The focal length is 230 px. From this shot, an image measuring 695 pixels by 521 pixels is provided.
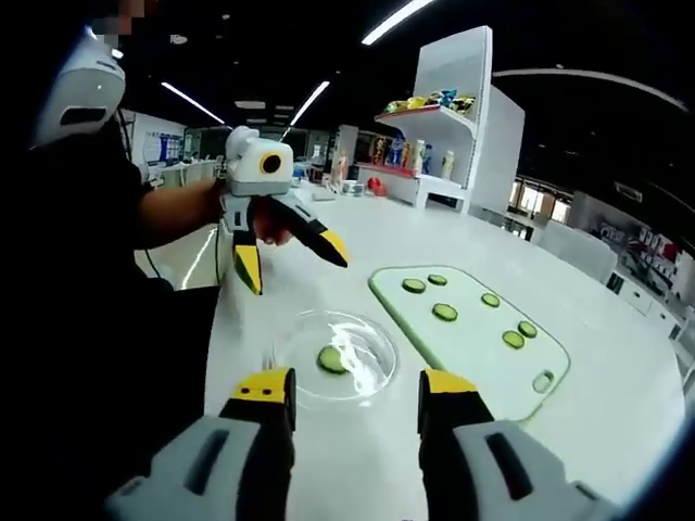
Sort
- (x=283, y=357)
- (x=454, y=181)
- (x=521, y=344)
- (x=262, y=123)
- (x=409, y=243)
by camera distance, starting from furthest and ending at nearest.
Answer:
(x=262, y=123) → (x=454, y=181) → (x=409, y=243) → (x=521, y=344) → (x=283, y=357)

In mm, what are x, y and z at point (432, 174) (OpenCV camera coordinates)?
(447, -540, 1295)

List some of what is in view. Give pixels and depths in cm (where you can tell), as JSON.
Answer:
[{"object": "clear petri dish", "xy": [331, 356]}, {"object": "pale green cutting board", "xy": [478, 353], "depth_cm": 20.8}]

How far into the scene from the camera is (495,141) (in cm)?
237.8

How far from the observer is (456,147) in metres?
1.128

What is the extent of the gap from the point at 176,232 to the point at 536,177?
6122 millimetres

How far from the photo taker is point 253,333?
200 mm

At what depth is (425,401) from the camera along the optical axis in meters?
0.085

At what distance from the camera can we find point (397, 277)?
34.4 cm

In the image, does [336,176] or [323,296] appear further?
[336,176]

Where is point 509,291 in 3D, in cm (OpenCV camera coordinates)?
(28.2, 5.6, 36.4)

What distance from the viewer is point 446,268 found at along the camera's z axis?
16.07 inches

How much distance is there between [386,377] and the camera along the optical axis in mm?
179

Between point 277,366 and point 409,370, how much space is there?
0.117m

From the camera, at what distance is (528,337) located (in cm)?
23.5

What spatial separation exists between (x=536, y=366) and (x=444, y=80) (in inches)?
67.24

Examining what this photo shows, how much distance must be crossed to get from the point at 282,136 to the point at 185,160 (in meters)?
3.100

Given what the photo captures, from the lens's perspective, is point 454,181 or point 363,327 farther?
point 454,181
